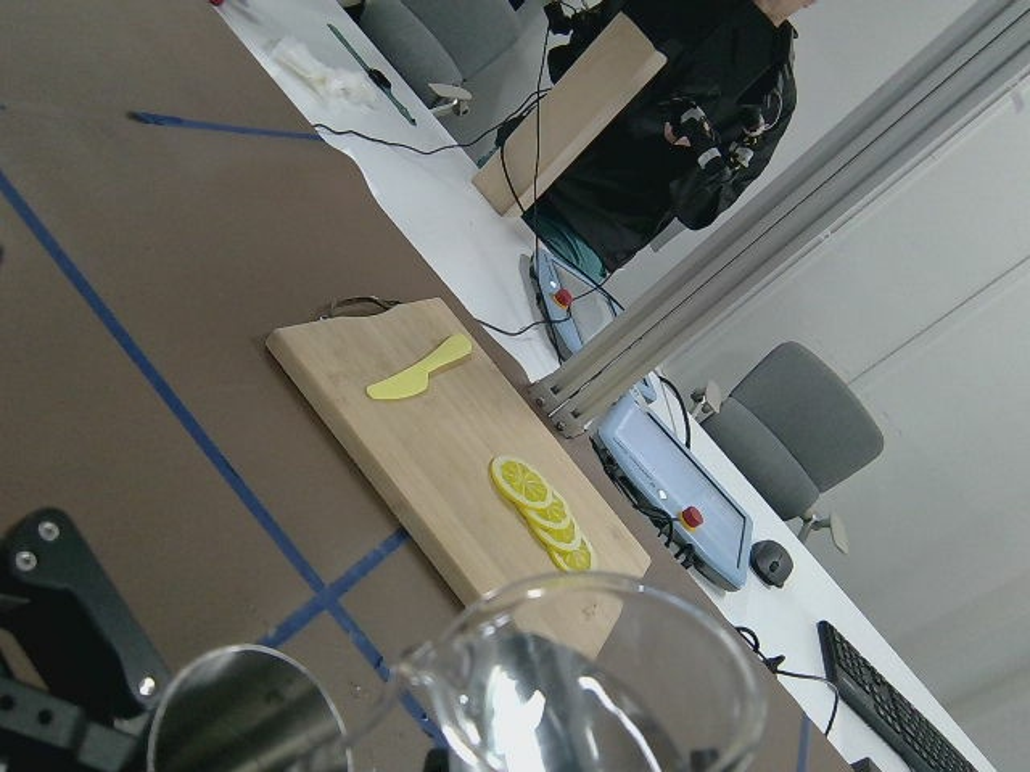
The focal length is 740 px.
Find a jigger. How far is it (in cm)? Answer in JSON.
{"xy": [242, 711], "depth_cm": 20.3}
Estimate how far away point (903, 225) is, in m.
2.30
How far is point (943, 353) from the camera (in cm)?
235.4
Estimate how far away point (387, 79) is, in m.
1.42
